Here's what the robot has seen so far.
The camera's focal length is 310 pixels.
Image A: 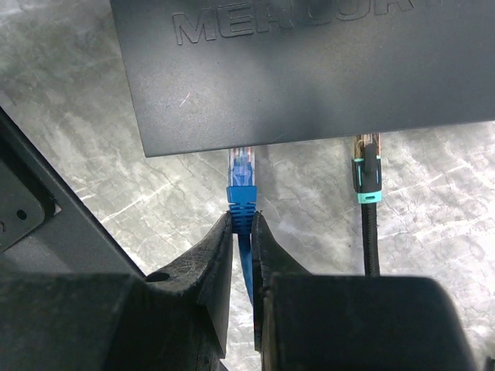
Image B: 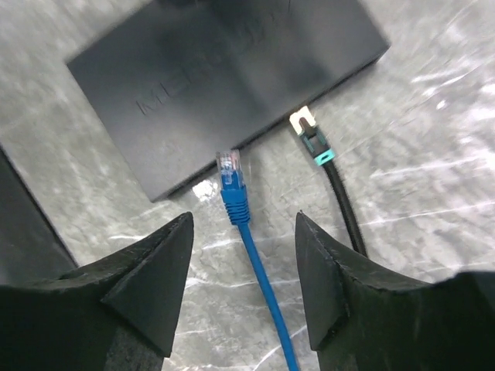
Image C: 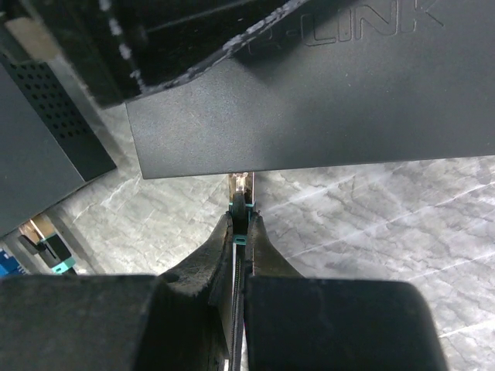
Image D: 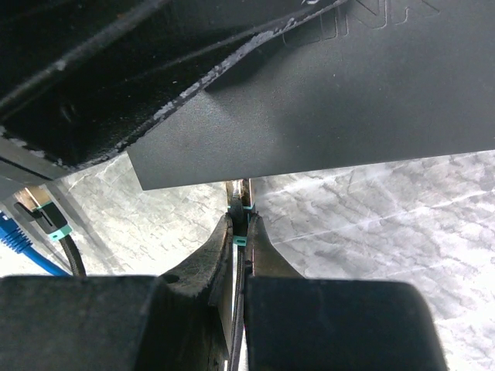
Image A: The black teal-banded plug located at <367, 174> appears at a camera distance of six inches.
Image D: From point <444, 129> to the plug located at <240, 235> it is three inches.
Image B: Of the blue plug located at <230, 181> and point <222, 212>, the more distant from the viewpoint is point <222, 212>.
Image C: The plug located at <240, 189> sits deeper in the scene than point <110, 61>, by four inches.
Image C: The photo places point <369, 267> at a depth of six inches.
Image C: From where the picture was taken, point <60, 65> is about six inches away.
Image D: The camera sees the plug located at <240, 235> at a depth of four inches.
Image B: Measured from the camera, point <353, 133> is seven inches away.
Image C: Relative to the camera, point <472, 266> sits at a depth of six inches.
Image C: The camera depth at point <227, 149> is five inches.
